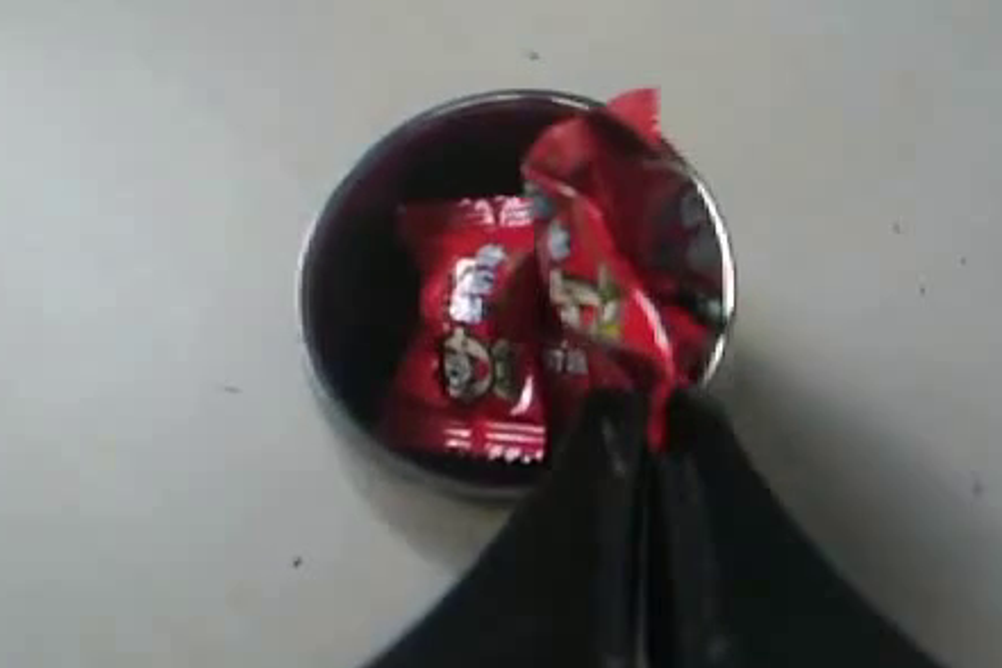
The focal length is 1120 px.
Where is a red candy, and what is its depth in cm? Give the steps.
Pixel: (466, 385)
Edge pixels: (462, 201), (462, 453)
Size in pixels = 453 - 201 = 252 px
Actual size ≈ 4.0 cm
Depth = focal length * actual size / size in pixels = 1120 * 4.0 / 252 = 17.8 cm
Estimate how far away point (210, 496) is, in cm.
22.4
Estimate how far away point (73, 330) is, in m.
0.239
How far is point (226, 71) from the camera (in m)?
0.269
